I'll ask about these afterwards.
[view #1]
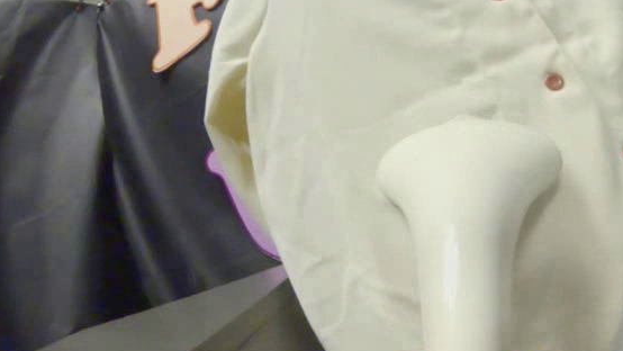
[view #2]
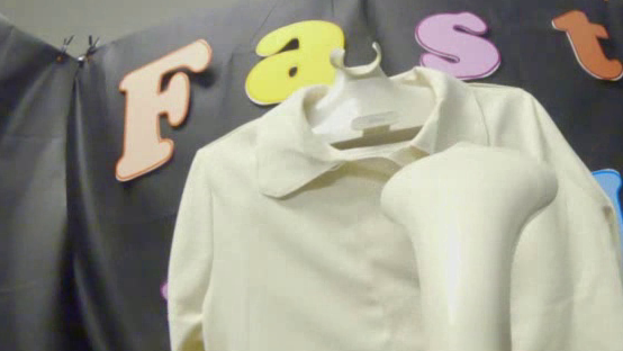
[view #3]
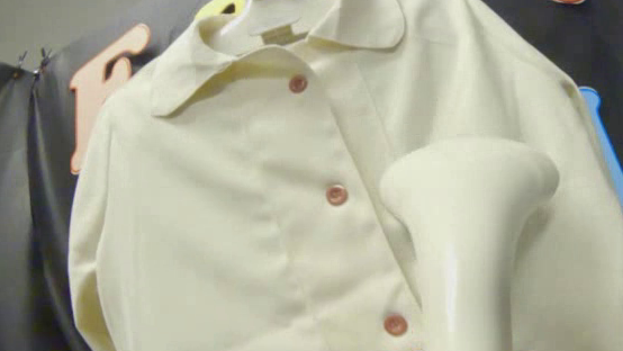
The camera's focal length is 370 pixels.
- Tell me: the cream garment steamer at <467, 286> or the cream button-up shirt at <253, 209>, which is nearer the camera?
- the cream garment steamer
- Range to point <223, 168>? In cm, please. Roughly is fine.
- around 27 centimetres
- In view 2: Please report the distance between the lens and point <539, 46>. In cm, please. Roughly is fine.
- around 79 centimetres
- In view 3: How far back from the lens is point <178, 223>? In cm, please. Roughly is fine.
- around 26 centimetres
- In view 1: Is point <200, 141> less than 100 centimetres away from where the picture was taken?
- yes
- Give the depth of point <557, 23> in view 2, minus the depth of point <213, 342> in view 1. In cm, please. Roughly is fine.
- 64 centimetres
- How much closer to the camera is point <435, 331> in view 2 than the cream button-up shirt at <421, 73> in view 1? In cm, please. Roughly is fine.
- 13 centimetres
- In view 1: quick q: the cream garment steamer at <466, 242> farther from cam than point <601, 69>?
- no
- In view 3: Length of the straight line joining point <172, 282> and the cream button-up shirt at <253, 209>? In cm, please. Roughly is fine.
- around 9 centimetres
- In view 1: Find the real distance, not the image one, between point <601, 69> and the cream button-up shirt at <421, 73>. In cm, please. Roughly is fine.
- around 14 centimetres
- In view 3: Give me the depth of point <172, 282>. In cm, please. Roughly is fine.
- around 24 centimetres
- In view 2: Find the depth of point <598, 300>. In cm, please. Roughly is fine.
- around 24 centimetres
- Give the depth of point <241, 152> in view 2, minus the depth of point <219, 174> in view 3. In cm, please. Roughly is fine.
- 11 centimetres
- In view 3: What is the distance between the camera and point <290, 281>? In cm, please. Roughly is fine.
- around 23 centimetres
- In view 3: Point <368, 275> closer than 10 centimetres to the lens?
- no
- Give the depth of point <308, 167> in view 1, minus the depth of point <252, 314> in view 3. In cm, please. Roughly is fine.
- 4 centimetres
